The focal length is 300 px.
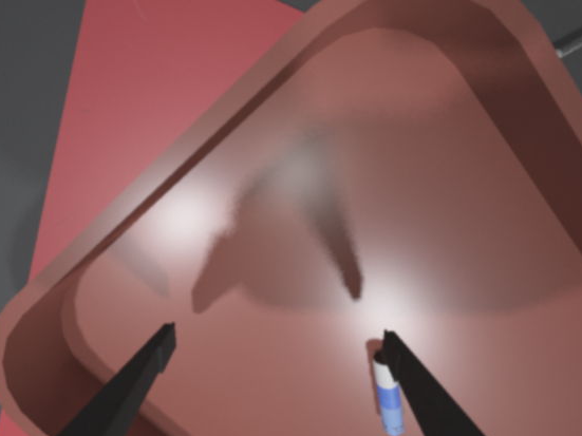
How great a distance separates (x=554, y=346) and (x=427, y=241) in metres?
0.089

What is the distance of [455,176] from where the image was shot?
131mm

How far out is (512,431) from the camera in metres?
0.172

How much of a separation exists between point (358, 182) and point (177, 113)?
0.271 feet

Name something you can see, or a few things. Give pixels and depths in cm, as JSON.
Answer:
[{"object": "tray", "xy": [346, 240], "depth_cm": 13.7}, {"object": "battery", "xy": [388, 397], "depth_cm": 15.0}, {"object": "bolt", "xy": [578, 42], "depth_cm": 12.0}]

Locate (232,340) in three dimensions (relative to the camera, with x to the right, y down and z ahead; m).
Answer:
(-0.030, 0.062, 0.150)

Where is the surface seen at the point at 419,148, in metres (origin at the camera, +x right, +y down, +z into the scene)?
(0.054, -0.029, 0.127)

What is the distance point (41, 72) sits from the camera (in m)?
0.118

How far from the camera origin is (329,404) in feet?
0.535

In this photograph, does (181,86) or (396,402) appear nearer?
(181,86)

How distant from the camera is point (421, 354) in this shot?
0.512 feet

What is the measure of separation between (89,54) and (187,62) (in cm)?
4.0

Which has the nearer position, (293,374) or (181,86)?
(181,86)

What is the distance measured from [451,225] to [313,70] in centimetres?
9.1

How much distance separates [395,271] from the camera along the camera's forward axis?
0.468ft

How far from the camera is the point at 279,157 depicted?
0.126m

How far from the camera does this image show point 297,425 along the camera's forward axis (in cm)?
16.6
